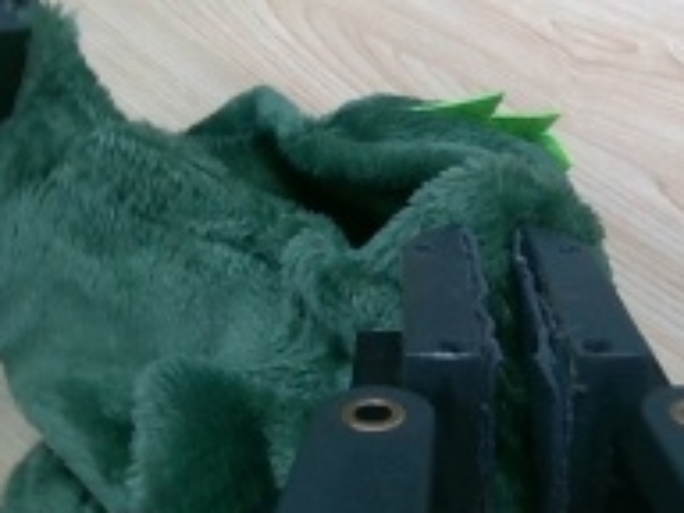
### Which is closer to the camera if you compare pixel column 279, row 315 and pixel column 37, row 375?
pixel column 279, row 315

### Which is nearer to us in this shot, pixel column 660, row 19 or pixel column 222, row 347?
pixel column 222, row 347

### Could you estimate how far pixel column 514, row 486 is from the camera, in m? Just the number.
0.088

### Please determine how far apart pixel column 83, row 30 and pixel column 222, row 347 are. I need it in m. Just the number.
0.280

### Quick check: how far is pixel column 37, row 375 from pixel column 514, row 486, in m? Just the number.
0.090

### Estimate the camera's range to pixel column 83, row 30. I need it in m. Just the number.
0.355

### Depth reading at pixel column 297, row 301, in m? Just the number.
0.109

